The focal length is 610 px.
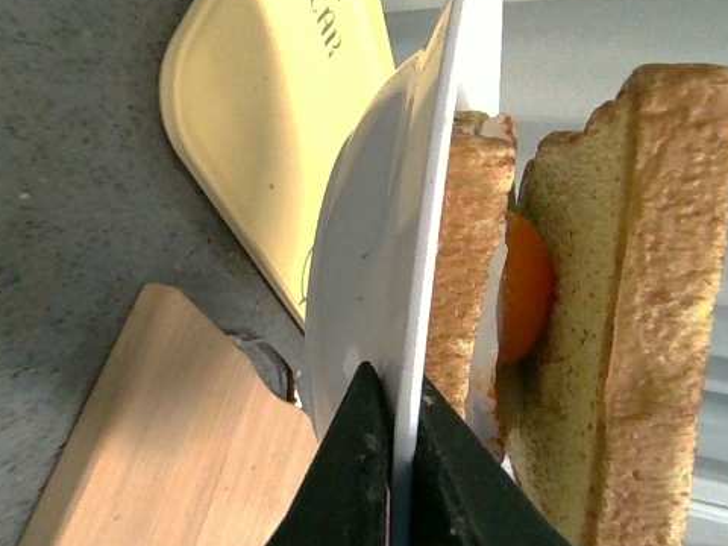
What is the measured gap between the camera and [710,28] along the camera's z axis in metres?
0.410

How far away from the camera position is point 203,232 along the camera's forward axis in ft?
0.889

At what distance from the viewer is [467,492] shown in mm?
72

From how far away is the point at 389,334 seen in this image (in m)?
0.092

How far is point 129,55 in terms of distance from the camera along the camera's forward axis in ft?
0.708

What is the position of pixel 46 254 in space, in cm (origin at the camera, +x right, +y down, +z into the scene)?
(-10.1, -0.6, 18.6)

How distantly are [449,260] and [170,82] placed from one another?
0.158 meters

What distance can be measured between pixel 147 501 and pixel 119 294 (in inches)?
3.22

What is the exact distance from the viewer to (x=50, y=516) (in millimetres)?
191

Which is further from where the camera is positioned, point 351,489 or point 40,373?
point 40,373

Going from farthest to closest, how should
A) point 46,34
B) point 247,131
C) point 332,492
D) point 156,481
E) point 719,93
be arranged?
point 247,131 > point 156,481 > point 46,34 > point 719,93 > point 332,492

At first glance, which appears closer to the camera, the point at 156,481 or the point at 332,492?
the point at 332,492

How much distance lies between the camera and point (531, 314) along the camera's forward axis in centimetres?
14.8

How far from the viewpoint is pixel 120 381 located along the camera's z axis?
21.4 cm

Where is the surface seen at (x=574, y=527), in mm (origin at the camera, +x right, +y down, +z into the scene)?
(43, 52, 125)

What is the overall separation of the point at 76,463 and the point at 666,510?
0.579 feet

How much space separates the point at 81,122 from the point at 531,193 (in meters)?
0.145

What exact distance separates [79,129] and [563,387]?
0.549 ft

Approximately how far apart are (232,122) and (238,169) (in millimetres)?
22

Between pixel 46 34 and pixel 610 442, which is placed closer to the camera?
pixel 610 442

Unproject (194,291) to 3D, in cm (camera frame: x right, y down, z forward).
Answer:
(-7.6, 0.8, 26.7)

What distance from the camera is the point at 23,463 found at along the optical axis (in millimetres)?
184

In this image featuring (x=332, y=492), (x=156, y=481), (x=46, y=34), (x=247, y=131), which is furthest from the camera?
(x=247, y=131)
